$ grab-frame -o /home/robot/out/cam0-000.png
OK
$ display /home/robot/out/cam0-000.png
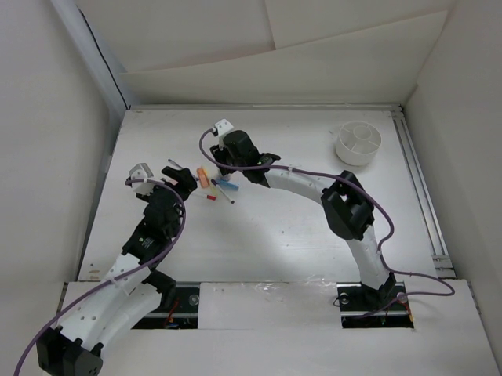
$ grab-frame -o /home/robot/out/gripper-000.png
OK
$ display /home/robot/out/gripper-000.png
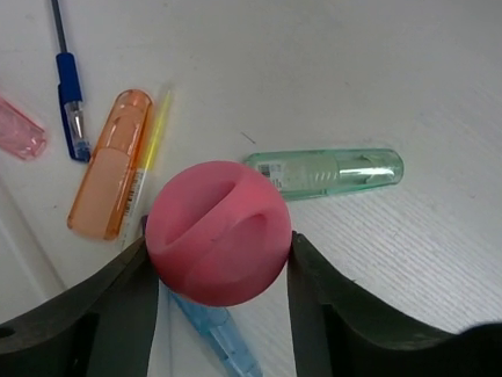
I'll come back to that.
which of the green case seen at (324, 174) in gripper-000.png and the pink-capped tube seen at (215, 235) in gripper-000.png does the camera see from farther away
the green case
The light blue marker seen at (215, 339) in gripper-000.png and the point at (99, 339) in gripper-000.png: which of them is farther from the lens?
the light blue marker seen at (215, 339) in gripper-000.png
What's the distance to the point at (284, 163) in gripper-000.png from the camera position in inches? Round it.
10 inches
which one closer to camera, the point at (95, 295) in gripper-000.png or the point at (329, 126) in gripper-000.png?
the point at (95, 295) in gripper-000.png
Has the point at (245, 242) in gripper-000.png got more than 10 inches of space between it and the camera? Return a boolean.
false
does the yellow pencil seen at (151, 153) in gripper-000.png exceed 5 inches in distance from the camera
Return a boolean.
true
